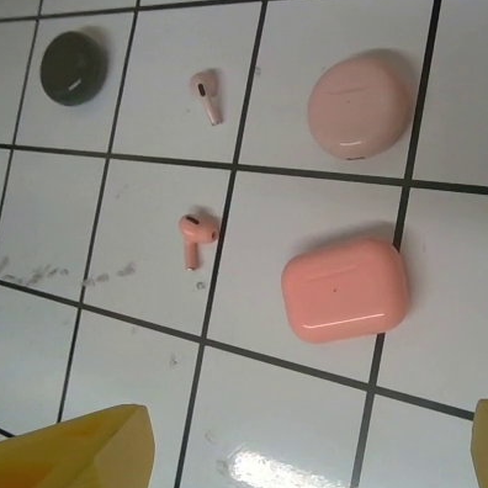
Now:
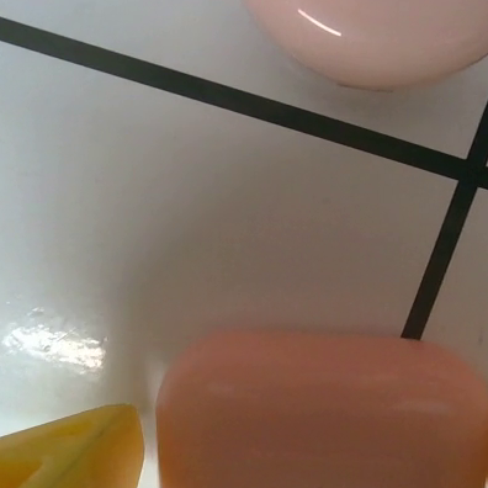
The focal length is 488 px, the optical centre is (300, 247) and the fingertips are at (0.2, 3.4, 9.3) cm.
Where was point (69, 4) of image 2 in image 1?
[269, 155]
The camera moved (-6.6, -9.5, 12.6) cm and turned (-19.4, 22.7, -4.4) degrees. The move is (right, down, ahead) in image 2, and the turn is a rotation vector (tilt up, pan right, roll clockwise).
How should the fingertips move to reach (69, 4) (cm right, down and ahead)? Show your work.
Same point in image 1: (269, 155)
Lens distortion: small
Without the rotation = (269, 155) rotated by (19.4, -22.7, 4.4) degrees = (53, -74)
Parallax in y = -74 − 4 = -78 px
Pixels from centre = -74 − 247 = -321 px
Depth = (focal length × move down − pixels from centre × move ahead) ÷ parallax = (488 × (-9.5) − (-321) × 12.6) ÷ (-78) = (-4636 − (-4044.6)) ÷ (-78) = -591.4 ÷ (-78) = 7.6 cm
Right of the camera = (x − centre x) × depth ÷ focal length = (69 − 300) × 7.6 ÷ 488 = -3.6 cm
Down from the camera = (y − centre y) × depth ÷ focal length = (4 − 247) × 7.6 ÷ 488 = -3.8 cm
Offset = (right, down, depth) − fingertips = (-3.6, -3.8, 7.6) − (0.2, 3.4, 9.3) = (-3.8, -7.2, -1.7) cm
Would closing now pinch that exact spot? no
